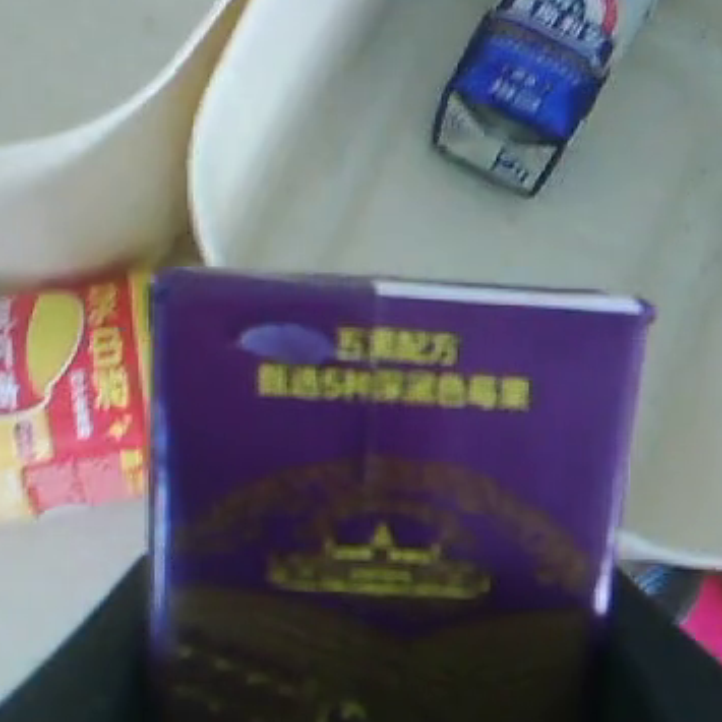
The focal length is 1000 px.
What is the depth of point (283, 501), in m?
0.088
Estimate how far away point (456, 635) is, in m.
0.091
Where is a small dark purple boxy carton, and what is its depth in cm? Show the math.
Location: (391, 480)
Endpoints: (154, 576), (611, 582)
Span in the image = √((611 − 154)² + (582 − 576)²) = 457 px
Actual span ≈ 4.2 cm
Depth = focal length × actual span / span in the image = 1000 × 4.2 / 457 = 9.2 cm
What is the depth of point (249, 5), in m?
0.229
